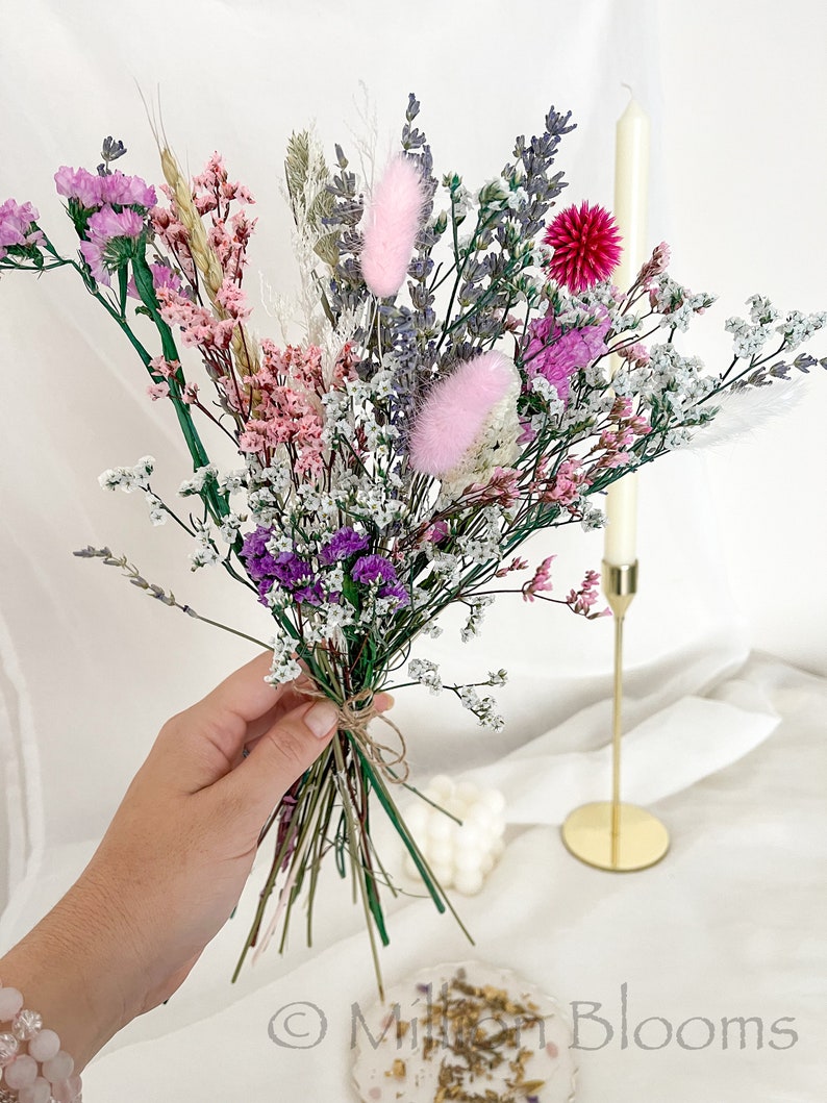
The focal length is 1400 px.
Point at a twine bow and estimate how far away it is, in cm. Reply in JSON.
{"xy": [359, 733], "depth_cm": 57.4}
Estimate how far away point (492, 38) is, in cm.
72.9
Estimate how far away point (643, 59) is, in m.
0.761
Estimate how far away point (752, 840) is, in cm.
73.1
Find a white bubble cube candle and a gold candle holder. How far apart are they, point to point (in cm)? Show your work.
White bubble cube candle: pixel (455, 838), depth ≈ 71.3 cm
Gold candle holder: pixel (614, 817), depth ≈ 74.1 cm
Offset in the image plane ≈ 8.4 cm
Depth offset = 74.1 - 71.3 = 2.8 cm
Total distance = √(offset in the image plane² + depth offset²) = √(8.4² + 2.8²) = 8.9 cm
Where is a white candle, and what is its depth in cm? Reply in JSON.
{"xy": [623, 277], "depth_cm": 61.9}
